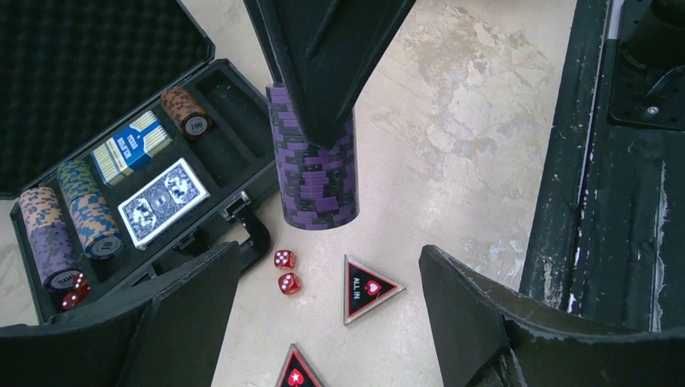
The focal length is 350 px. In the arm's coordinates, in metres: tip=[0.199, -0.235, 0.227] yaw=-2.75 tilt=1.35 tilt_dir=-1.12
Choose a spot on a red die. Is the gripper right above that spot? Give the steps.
Red die: pixel (288, 281)
Going straight down, the gripper lands at: (390, 328)
Gap right in the image ≈ -0.100 m
Gap up in the image ≈ 0.044 m
Image right, in the arm's axes = (cos(yaw), sin(yaw)) = (cos(-2.75), sin(-2.75)) = (-0.924, -0.382)
Image up, in the arm's axes = (-sin(yaw), cos(yaw)) = (0.382, -0.924)
Move = gap right · image right + gap up · image up = -0.100 · (-0.924, -0.382) + 0.044 · (0.382, -0.924) = (0.109, -0.002) m
Target = tip + move = (0.199, -0.235) + (0.109, -0.002) = (0.308, -0.237) m
Distance to move = √(0.109² + (-0.002)²) = 0.109 m
Lined up (within 0.02 m)? 0.109 ≥ 0.02, so no
